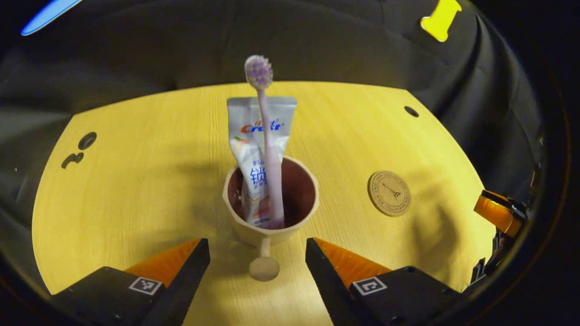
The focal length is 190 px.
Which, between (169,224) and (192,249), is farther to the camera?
(169,224)

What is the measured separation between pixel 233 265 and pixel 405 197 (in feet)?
0.956

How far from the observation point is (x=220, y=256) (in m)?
0.184

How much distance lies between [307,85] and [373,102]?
0.193 meters

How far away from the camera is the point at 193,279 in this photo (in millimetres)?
88

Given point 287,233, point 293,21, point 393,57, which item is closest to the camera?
point 287,233

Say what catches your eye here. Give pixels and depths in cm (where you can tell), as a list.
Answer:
- worktop [128, 189]: 19.8 cm
- coaster [389, 193]: 28.4 cm
- cup [299, 198]
- toothpaste [259, 148]: 13.9 cm

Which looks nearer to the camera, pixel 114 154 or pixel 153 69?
pixel 114 154

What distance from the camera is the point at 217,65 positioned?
315 millimetres

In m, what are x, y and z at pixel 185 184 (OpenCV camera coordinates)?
(-0.142, 0.034, 0.230)

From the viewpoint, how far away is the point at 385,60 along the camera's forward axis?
39.9 cm

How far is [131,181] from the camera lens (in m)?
0.207

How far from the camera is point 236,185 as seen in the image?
6.24 inches

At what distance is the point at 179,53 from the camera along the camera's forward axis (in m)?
0.247

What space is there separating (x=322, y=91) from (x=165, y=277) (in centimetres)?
48.5

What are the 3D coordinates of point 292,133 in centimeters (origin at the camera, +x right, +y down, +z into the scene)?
(0.4, -5.8, 32.8)

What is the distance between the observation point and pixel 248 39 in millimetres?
271

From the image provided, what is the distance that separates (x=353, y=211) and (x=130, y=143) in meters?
0.389
